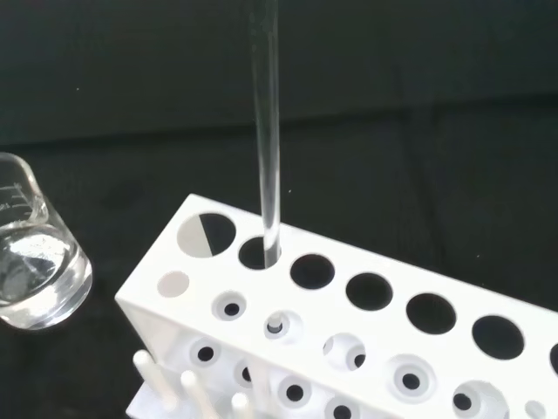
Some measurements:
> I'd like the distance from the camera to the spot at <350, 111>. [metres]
Roughly 0.453 metres.
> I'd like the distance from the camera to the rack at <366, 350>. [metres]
The rack at <366, 350> sits about 0.228 metres away.
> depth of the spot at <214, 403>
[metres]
0.299 metres from the camera.
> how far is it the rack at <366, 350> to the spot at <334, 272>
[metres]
Estimated: 0.043 metres.
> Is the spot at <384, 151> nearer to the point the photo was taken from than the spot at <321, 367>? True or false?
false
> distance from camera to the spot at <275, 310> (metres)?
It's about 0.244 metres away.
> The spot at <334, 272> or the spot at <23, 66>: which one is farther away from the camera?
Looks like the spot at <23, 66>.
